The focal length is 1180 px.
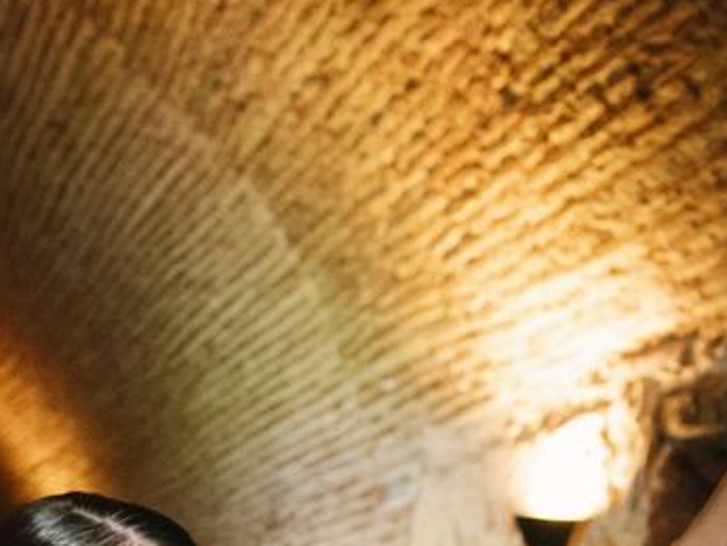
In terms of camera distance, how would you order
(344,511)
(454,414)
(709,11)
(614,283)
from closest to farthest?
(709,11) < (614,283) < (454,414) < (344,511)

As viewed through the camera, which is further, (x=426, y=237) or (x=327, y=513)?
(x=327, y=513)

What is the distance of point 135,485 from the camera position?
8.79 meters

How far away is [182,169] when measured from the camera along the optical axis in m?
6.08

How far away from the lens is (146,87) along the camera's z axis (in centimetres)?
581

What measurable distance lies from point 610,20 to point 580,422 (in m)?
1.65

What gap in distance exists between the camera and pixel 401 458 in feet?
19.7

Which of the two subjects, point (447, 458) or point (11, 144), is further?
point (11, 144)

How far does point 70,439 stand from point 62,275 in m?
2.17

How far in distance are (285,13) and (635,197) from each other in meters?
1.63

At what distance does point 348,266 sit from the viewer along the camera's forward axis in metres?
5.63

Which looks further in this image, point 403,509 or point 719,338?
point 403,509

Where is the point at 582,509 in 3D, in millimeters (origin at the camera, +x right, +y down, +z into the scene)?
(862, 932, 4671)

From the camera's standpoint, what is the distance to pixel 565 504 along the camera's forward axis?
4.74m

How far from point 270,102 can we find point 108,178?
162 cm

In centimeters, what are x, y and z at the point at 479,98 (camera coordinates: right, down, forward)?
(42, -64, 446)

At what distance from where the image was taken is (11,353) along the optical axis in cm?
902

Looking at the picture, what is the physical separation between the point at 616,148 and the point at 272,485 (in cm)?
378

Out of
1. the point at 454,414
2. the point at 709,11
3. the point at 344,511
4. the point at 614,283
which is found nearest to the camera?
the point at 709,11

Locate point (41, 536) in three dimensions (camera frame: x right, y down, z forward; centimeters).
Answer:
(-39, 32, 140)

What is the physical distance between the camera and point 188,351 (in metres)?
7.18

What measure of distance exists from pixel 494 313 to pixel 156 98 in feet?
6.70

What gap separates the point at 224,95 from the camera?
550cm
